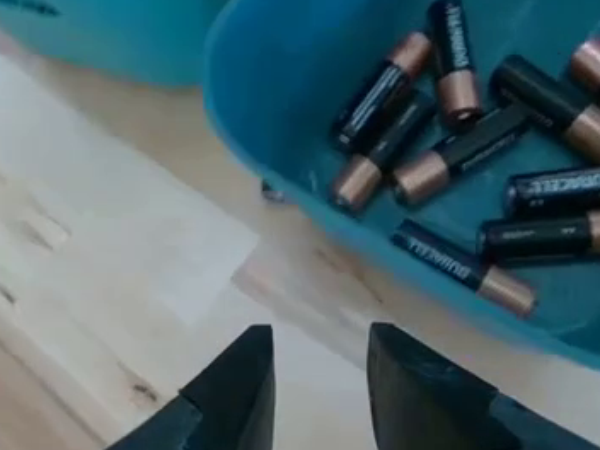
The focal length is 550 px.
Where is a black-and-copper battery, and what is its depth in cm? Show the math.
Location: (570, 116)
Edges: (545, 129), (573, 89)
Apparent size = √((573 - 545)² + (129 - 89)²) = 49 px
Actual size ≈ 1.6 cm
Depth = focal length · actual size / apparent size = 550 · 1.6 / 49 = 18.0 cm
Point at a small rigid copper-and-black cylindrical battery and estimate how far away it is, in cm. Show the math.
Location: (365, 115)
Edges: (339, 148), (427, 38)
Apparent size = √((427 - 339)² + (148 - 38)²) = 141 px
Actual size ≈ 5.3 cm
Depth = focal length · actual size / apparent size = 550 · 5.3 / 141 = 20.7 cm
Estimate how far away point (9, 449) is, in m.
0.212
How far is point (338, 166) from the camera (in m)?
0.208
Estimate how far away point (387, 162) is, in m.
0.197
